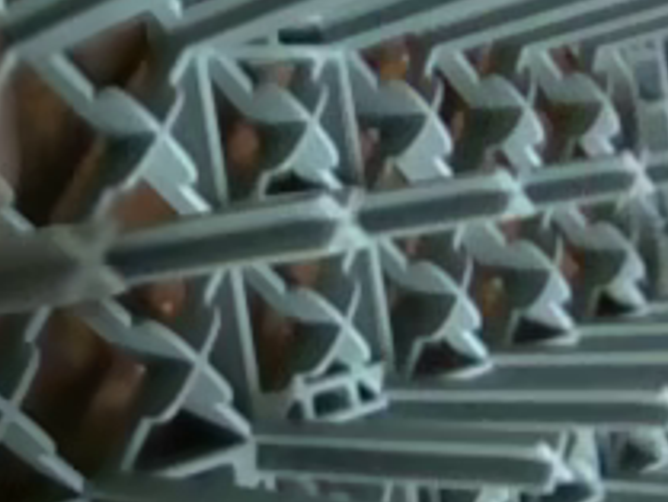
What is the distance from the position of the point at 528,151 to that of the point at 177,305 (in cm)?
16.0

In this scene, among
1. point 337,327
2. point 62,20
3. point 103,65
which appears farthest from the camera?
point 337,327

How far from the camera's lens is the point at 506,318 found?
349 millimetres

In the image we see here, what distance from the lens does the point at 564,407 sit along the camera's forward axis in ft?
0.951

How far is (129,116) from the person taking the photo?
0.236 m

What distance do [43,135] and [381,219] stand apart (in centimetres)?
7.6

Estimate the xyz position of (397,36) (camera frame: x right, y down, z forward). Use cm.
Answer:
(1.7, -6.4, 32.7)

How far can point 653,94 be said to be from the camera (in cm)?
45.0

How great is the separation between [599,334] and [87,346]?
0.199 meters

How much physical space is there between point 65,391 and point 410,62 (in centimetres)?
16.0

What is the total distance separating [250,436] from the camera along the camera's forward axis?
0.257m

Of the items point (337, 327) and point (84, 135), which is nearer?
point (84, 135)

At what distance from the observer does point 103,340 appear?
9.24 inches

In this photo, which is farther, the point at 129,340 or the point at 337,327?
the point at 337,327

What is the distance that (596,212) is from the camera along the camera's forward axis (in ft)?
1.306

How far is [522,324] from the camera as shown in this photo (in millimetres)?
361

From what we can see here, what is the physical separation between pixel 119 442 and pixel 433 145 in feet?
0.455

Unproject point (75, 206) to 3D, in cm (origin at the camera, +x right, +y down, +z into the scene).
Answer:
(-5.6, -1.0, 22.2)

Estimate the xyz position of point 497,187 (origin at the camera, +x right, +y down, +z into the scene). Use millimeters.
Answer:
(30, -12, 215)

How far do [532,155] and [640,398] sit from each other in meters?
0.099

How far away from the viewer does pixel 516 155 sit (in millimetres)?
358

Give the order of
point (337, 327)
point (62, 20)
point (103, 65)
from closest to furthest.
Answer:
point (62, 20)
point (103, 65)
point (337, 327)

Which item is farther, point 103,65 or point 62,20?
point 103,65
